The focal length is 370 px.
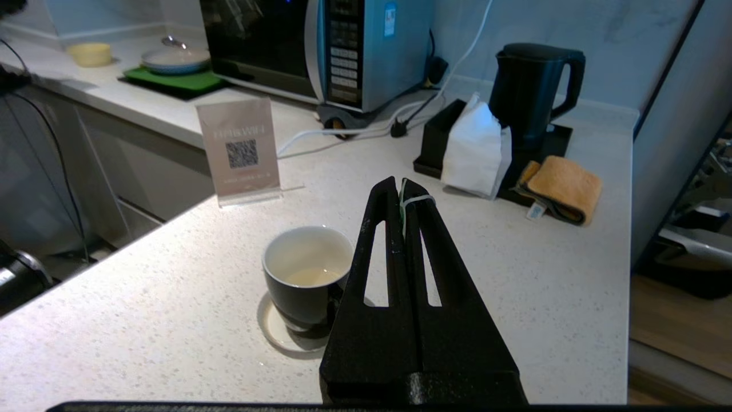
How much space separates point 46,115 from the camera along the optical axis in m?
1.216

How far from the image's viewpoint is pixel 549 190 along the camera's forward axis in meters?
0.585

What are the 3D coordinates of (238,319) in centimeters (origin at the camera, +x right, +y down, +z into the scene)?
(-14.4, 12.0, 41.1)

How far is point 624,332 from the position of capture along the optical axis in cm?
41.5

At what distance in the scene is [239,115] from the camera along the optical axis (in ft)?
1.712

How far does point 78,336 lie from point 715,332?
77.76 inches

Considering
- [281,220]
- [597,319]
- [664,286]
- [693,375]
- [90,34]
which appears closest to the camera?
[597,319]

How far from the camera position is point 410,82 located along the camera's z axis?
957mm

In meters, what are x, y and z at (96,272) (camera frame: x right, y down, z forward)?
(-0.336, 0.075, 0.456)

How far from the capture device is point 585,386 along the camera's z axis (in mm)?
364

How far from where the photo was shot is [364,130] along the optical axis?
77.2cm

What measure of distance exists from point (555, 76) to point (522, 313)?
48.1cm

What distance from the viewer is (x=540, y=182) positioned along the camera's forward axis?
608mm

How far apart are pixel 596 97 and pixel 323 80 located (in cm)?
64.7

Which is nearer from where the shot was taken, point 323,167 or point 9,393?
point 9,393

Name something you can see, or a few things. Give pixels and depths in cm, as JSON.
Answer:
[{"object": "orange cloth", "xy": [563, 186], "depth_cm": 59.7}]

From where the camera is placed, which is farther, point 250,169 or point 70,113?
point 70,113

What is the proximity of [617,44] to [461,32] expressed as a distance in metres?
0.351
